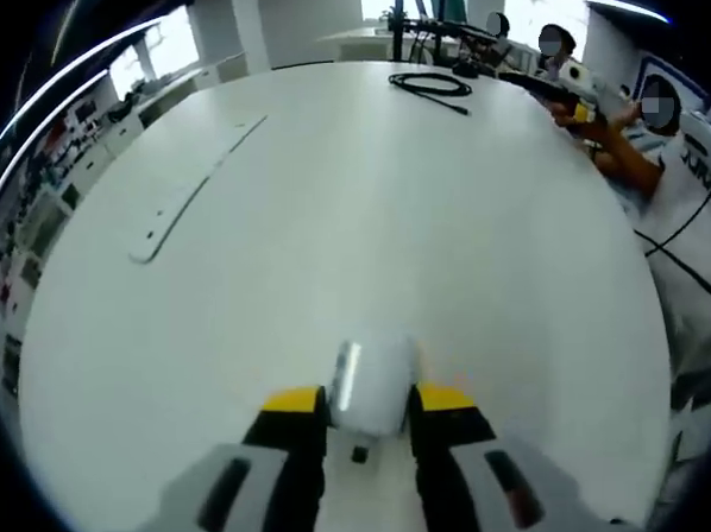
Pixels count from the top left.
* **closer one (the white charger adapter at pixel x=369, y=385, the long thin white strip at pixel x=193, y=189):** the white charger adapter
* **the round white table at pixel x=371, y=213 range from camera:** 20.0 cm
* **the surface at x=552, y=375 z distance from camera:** 11.6 cm
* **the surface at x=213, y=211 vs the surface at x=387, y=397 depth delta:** 13.3 cm
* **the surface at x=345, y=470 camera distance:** 10.3 cm
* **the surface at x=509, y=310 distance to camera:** 14.5 cm
